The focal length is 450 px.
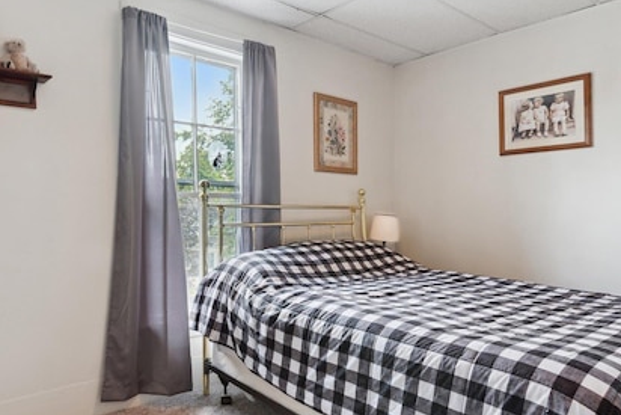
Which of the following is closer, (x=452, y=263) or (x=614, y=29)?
(x=614, y=29)

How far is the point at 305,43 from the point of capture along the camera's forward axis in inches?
134

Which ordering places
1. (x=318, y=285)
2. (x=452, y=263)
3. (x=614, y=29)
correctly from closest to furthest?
1. (x=318, y=285)
2. (x=614, y=29)
3. (x=452, y=263)

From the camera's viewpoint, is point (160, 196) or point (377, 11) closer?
point (160, 196)

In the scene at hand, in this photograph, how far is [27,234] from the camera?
84.4 inches

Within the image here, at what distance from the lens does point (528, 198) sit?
130 inches

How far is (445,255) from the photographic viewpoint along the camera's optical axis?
3.75 meters

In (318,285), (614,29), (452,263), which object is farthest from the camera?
(452,263)

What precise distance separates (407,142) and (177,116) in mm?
2073

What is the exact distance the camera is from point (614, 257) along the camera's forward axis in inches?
115

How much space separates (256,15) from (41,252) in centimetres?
200

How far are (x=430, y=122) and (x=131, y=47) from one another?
8.02 feet

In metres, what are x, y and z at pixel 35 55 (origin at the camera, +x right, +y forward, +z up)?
(-1.37, 2.18, 0.76)

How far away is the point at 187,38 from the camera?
110 inches

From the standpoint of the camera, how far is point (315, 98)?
345 centimetres

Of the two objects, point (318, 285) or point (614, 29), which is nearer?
point (318, 285)

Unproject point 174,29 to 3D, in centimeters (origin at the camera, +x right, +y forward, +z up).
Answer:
(-83, 271, 108)

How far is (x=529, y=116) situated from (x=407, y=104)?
3.43ft

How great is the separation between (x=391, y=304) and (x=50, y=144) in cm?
184

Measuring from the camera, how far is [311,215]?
341 centimetres

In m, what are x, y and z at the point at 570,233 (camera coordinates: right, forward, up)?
(1.71, 3.09, -0.17)

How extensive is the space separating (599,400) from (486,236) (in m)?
2.41

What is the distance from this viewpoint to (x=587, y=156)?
3.02m
